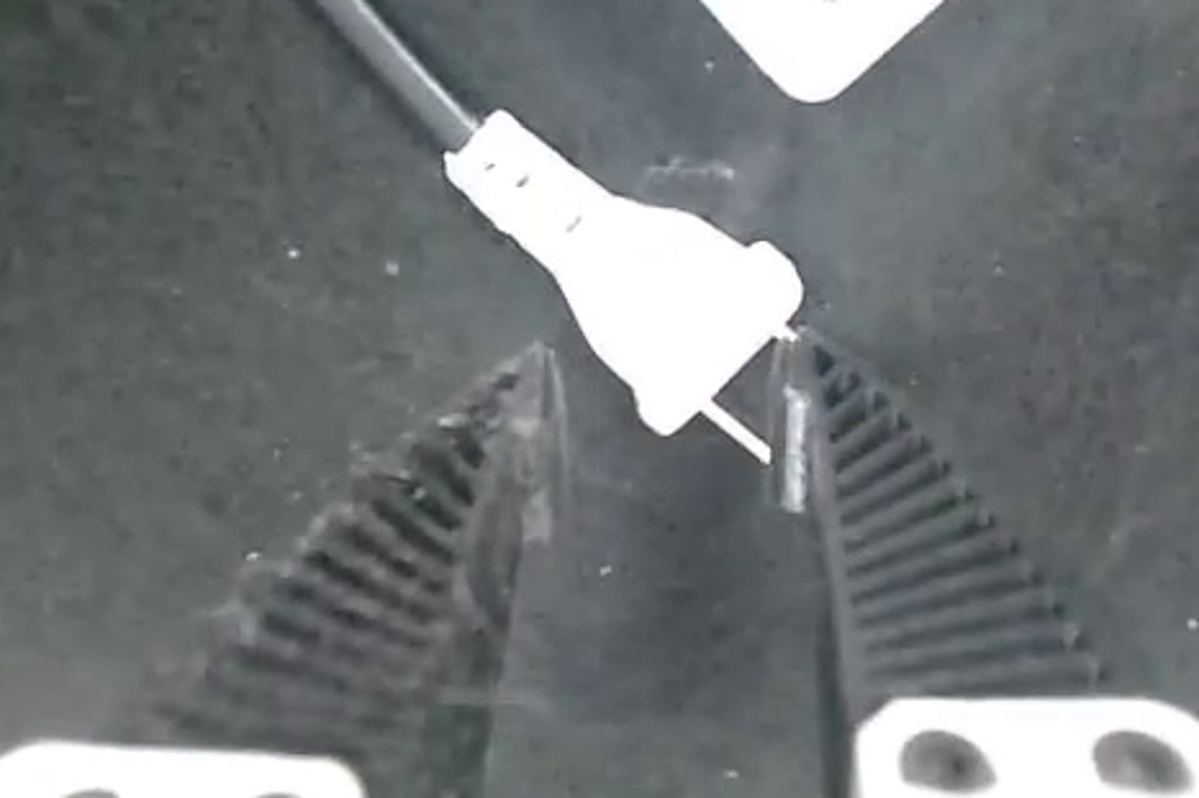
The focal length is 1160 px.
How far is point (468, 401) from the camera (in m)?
0.115
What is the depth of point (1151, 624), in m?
0.165
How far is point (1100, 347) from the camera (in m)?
0.150
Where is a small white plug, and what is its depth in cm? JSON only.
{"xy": [673, 301], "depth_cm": 12.8}
